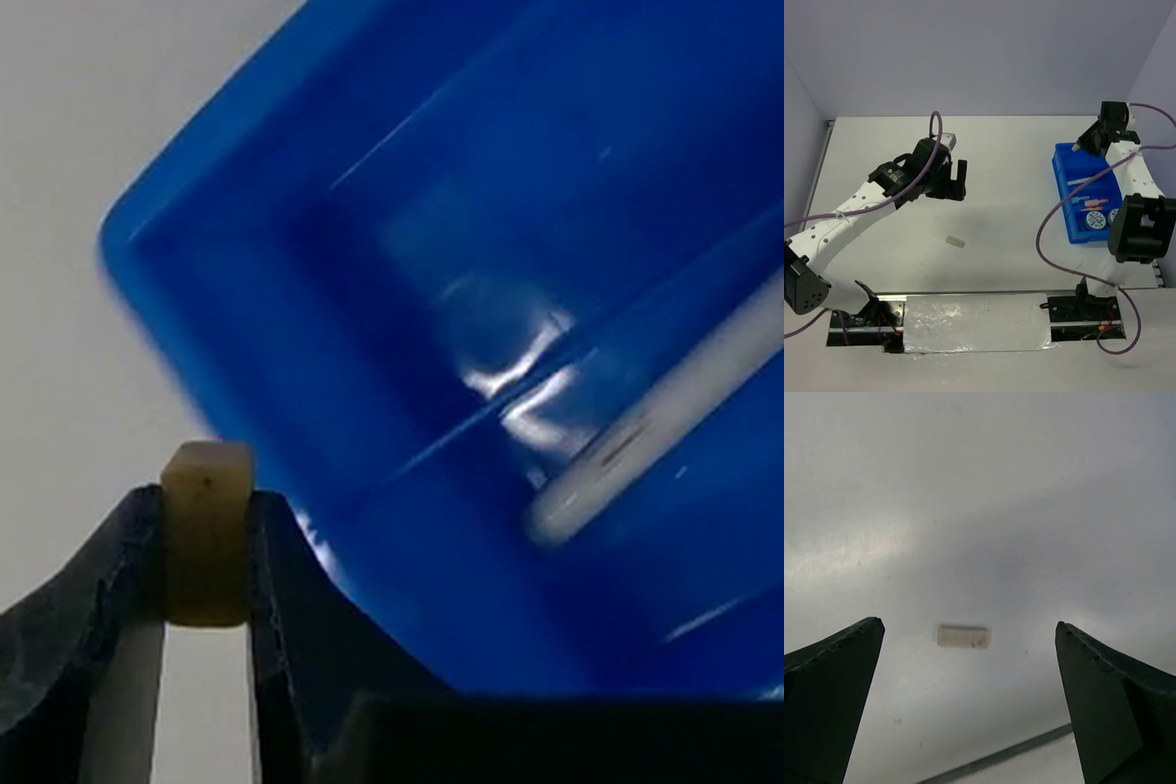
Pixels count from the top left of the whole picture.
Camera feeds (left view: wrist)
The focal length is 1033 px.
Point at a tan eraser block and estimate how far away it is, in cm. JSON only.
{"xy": [208, 498], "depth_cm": 14.2}
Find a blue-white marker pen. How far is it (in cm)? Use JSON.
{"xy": [709, 381], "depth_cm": 25.3}
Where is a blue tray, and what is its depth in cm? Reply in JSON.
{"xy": [643, 132], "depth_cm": 26.3}
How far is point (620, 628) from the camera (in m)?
0.286
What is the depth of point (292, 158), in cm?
26.1
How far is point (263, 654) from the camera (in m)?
0.089
